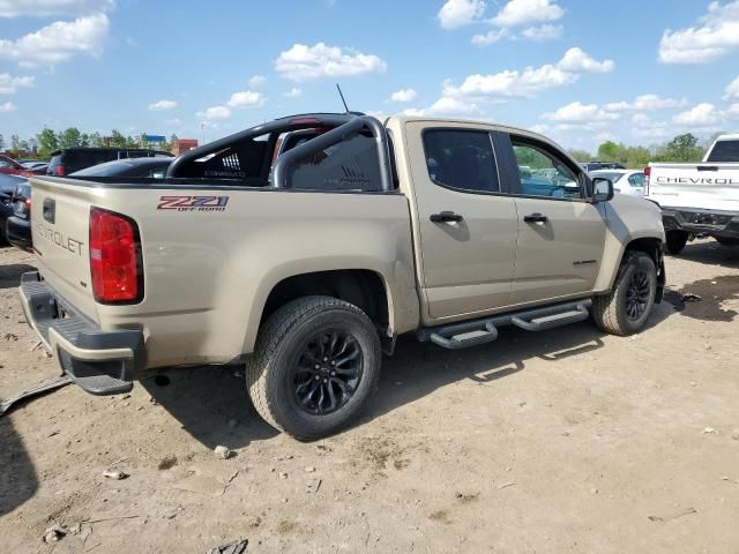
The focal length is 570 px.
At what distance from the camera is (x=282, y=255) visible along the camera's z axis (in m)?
3.08

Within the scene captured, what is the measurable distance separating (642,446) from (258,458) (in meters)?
2.28

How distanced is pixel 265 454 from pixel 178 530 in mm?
742

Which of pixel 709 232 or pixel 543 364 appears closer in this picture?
pixel 543 364

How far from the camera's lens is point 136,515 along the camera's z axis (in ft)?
8.89

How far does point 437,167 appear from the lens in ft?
12.8

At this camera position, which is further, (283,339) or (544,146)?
(544,146)

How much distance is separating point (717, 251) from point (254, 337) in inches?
425

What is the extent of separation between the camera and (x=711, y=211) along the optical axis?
862 centimetres

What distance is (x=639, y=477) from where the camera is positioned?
3.08 metres

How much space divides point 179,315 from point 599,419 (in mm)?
2739

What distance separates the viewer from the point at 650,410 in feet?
12.9

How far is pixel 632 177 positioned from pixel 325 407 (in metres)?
13.1

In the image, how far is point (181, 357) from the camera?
2930 mm

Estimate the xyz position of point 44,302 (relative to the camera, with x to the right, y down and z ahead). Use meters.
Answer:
(-1.96, 0.16, 3.45)

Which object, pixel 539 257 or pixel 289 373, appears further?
pixel 539 257

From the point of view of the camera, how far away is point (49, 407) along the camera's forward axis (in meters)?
3.74

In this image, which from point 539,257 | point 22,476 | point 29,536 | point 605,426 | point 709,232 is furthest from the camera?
point 709,232

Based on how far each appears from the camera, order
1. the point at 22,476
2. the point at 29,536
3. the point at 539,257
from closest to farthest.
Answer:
the point at 29,536 < the point at 22,476 < the point at 539,257

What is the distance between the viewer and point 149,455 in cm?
323

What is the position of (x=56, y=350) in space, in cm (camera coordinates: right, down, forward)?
(-161, 38, 293)

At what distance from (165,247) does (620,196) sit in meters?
4.24

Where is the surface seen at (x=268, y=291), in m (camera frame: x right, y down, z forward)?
(-0.54, 0.08, 3.06)
